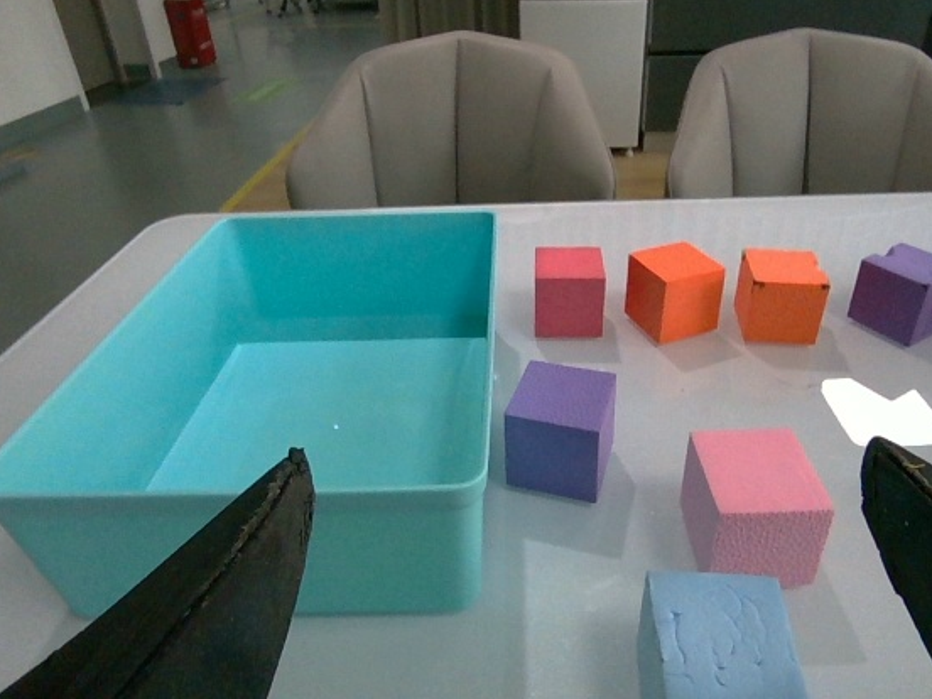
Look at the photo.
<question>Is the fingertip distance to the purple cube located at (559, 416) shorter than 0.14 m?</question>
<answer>no</answer>
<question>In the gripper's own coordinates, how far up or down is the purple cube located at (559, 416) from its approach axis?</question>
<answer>down: 0.187 m</answer>
